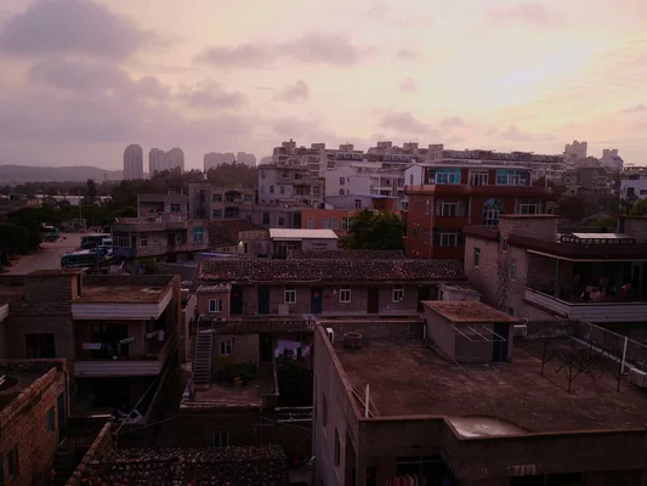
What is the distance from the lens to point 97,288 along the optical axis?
23.4 meters

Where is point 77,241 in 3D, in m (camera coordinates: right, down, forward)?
(-28.61, -0.21, 61.85)

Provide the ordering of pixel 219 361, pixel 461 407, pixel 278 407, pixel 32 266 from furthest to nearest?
pixel 32 266 > pixel 219 361 > pixel 278 407 > pixel 461 407

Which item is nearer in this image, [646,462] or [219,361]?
[646,462]

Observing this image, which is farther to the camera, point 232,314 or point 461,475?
point 232,314

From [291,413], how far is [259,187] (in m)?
45.7

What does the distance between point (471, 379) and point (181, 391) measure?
1610 cm

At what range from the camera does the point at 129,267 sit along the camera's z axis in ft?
135

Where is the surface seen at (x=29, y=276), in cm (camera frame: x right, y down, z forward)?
(-1086, 123, 1973)

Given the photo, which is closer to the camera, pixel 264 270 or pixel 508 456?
pixel 508 456

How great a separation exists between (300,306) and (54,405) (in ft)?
37.6

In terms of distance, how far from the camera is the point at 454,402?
32.4ft

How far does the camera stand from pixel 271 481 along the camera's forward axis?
1306 centimetres

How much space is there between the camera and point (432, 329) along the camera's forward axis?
44.4ft

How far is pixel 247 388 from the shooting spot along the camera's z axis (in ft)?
66.6

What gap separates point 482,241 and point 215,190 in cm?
3595

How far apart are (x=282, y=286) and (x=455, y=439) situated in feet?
56.7

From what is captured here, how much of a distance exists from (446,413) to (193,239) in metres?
38.3

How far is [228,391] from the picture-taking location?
19.9 metres

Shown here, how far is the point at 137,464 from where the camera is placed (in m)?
13.2

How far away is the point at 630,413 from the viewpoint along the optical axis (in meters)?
9.66

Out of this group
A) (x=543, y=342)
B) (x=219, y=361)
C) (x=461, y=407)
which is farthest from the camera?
(x=219, y=361)

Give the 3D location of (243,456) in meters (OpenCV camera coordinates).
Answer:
(-2.09, 5.56, 13.77)
